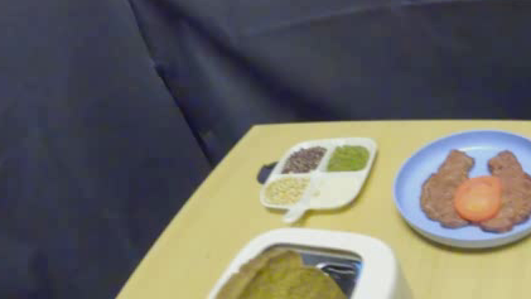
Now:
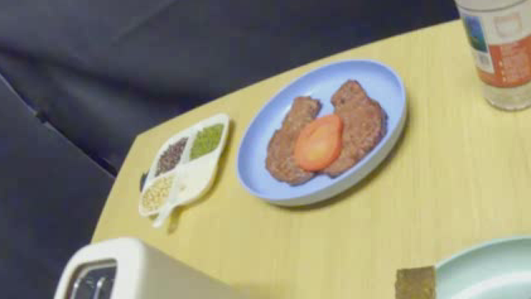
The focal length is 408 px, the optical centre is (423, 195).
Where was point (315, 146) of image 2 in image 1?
[476, 200]
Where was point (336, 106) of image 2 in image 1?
[493, 170]
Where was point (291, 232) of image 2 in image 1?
[438, 266]
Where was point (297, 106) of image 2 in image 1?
[453, 158]
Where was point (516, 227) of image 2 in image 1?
out of view
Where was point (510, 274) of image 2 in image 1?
out of view
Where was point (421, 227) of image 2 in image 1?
out of view
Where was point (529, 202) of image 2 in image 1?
out of view
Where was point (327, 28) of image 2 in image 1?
[477, 90]
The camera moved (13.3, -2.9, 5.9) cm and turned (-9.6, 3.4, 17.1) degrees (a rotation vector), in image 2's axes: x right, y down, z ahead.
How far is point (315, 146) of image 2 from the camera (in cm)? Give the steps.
In image 1: (476, 200)
Lens distortion: too large to triangulate
Estimated depth ≈ 40.4 cm
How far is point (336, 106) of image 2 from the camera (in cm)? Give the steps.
In image 1: (493, 170)
Lens distortion: too large to triangulate
Estimated depth ≈ 45.4 cm
